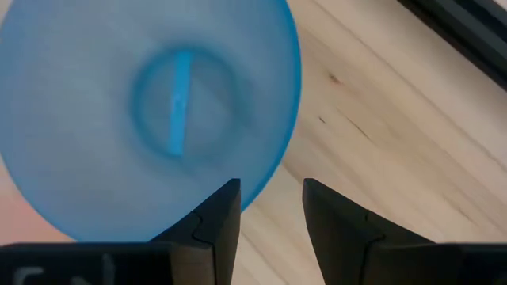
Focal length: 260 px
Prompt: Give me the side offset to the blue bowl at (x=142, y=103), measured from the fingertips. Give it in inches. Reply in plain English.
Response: The lateral move that lines the hand up with the blue bowl at (x=142, y=103) is 3.9 inches to the left.

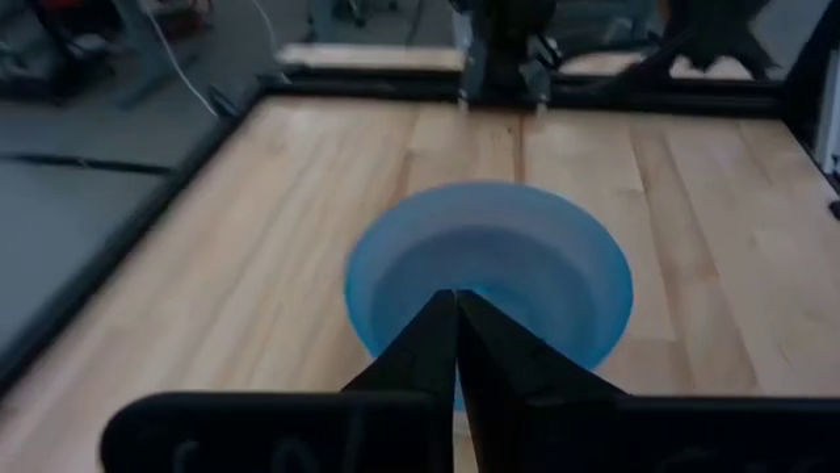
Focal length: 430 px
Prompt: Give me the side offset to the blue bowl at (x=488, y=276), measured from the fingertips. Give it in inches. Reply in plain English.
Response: The lateral move that lines the hand up with the blue bowl at (x=488, y=276) is 1.6 inches to the right.

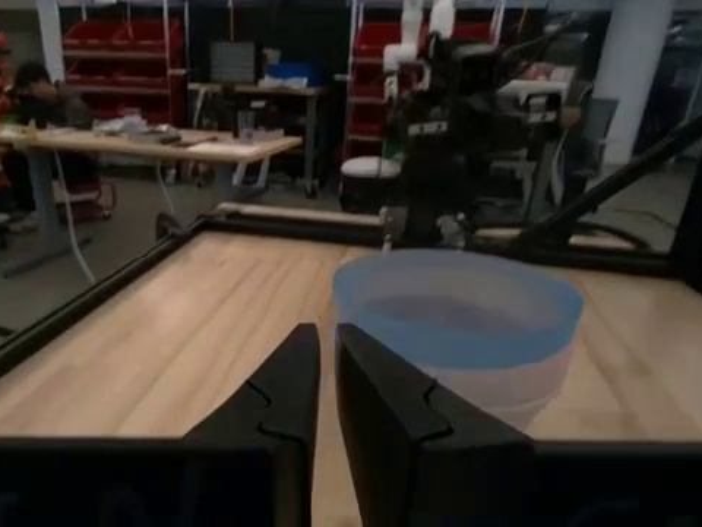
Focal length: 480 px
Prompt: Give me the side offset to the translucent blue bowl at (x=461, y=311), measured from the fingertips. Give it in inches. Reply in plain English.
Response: The lateral move that lines the hand up with the translucent blue bowl at (x=461, y=311) is 5.3 inches to the right.

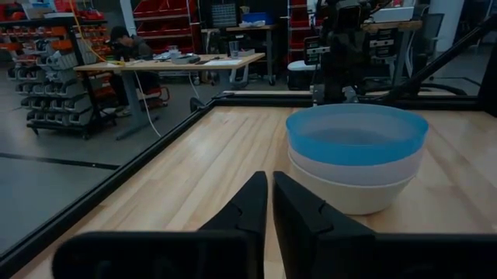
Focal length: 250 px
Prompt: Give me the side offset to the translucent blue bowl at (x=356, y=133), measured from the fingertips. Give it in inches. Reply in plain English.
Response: The lateral move that lines the hand up with the translucent blue bowl at (x=356, y=133) is 6.2 inches to the right.

